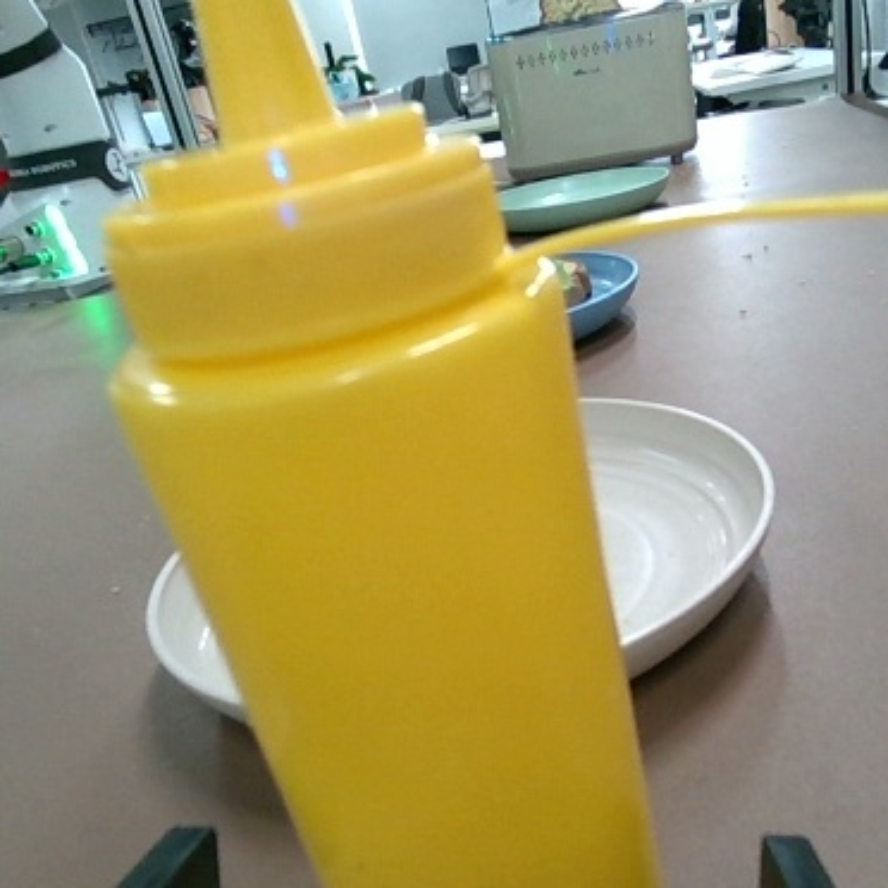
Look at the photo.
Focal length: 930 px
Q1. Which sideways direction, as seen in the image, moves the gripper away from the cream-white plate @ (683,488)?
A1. Left.

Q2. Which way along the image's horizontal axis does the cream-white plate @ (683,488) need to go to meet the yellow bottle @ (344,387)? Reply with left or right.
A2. Left.

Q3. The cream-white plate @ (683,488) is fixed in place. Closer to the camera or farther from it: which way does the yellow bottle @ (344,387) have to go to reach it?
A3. Farther.

